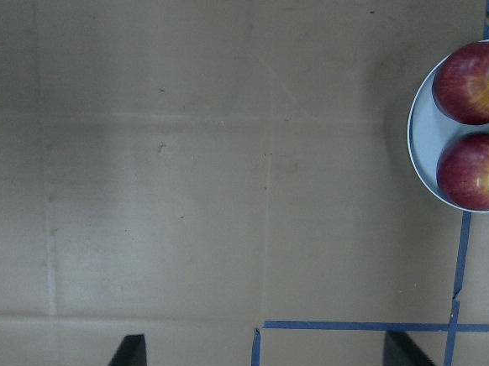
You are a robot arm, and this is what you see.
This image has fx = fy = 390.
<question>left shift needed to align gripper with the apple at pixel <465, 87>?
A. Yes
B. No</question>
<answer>B</answer>
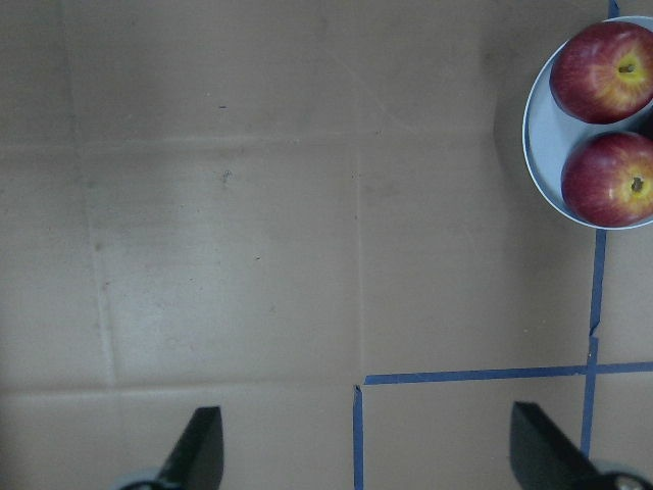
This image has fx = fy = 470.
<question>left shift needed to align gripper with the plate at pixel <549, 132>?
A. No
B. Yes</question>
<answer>A</answer>
